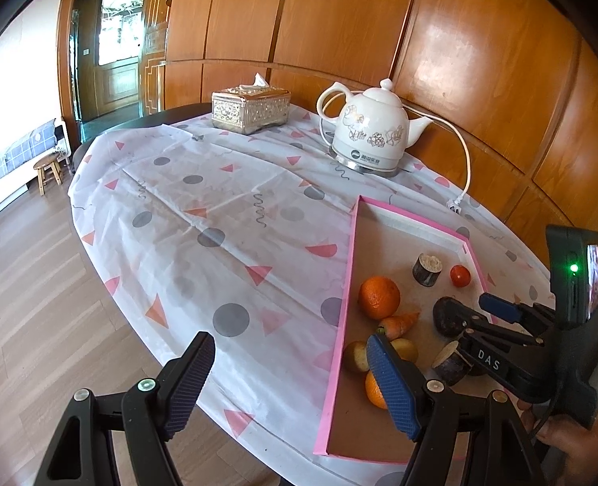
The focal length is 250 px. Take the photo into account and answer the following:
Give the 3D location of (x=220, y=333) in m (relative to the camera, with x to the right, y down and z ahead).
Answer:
(-0.063, 0.073, 0.183)

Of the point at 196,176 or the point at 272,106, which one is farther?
the point at 272,106

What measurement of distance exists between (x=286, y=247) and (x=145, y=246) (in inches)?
6.23

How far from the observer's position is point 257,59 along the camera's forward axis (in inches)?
24.95

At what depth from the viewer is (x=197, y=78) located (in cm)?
82.7

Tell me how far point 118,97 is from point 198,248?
432.6cm

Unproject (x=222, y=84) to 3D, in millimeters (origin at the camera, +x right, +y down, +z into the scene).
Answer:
(-278, -613, 765)

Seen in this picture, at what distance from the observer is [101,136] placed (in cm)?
35.7

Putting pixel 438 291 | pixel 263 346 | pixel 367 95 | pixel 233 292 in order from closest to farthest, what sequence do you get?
pixel 263 346
pixel 233 292
pixel 438 291
pixel 367 95

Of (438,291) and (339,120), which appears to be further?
(339,120)

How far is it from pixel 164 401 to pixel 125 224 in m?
0.27

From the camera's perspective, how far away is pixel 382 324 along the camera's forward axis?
0.639ft

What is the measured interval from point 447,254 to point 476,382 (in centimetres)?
19.2

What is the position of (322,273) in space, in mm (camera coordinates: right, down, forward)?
(24, 30, 249)

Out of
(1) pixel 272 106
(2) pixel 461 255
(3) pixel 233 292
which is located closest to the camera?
(3) pixel 233 292

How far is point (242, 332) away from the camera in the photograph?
18.6 cm

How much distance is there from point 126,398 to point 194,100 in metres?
1.18

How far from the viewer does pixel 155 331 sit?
191 mm

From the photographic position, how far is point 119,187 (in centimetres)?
30.3

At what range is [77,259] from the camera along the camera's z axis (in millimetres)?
773

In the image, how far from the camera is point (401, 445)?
13.0cm

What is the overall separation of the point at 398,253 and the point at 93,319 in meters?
0.96

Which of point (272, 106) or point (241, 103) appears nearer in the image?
point (241, 103)
